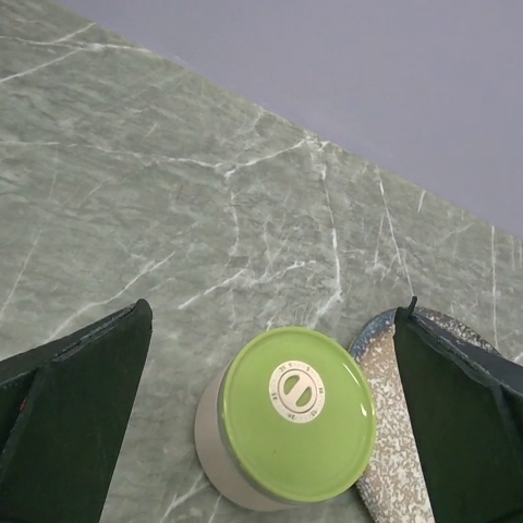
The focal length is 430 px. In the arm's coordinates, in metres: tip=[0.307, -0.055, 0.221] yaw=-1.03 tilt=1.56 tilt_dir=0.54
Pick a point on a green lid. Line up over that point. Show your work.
Green lid: at (298, 408)
Where the gripper would land: (137, 453)
Error right in the picture ~ 0.087 m
Error up in the picture ~ 0.026 m
Picture right, in the arm's axes = (cos(yaw), sin(yaw)) = (cos(-1.03), sin(-1.03)) = (0.515, -0.857)
Picture up, in the arm's axes = (-sin(yaw), cos(yaw)) = (0.857, 0.515)
Move = error right * picture right + error up * picture up = 0.087 * (0.515, -0.857) + 0.026 * (0.857, 0.515) = (0.067, -0.061) m
New position = tip + move = (0.307, -0.055) + (0.067, -0.061) = (0.374, -0.116) m
Distance to move = sqrt(0.067**2 + (-0.061)**2) = 0.091 m
Lined up to begin with (within 0.02 m)? 0.091 >= 0.02, so no
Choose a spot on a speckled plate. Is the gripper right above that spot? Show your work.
Speckled plate: at (392, 489)
Where the gripper would land: (137, 453)
Error right in the picture ~ 0.212 m
Error up in the picture ~ -0.002 m
Picture right, in the arm's axes = (cos(yaw), sin(yaw)) = (cos(-1.03), sin(-1.03)) = (0.515, -0.857)
Picture up, in the arm's axes = (-sin(yaw), cos(yaw)) = (0.857, 0.515)
Move = error right * picture right + error up * picture up = 0.212 * (0.515, -0.857) + (-0.002) * (0.857, 0.515) = (0.107, -0.183) m
New position = tip + move = (0.307, -0.055) + (0.107, -0.183) = (0.414, -0.238) m
Distance to move = sqrt(0.107**2 + (-0.183)**2) = 0.212 m
Lined up (within 0.02 m)? 0.212 >= 0.02, so no
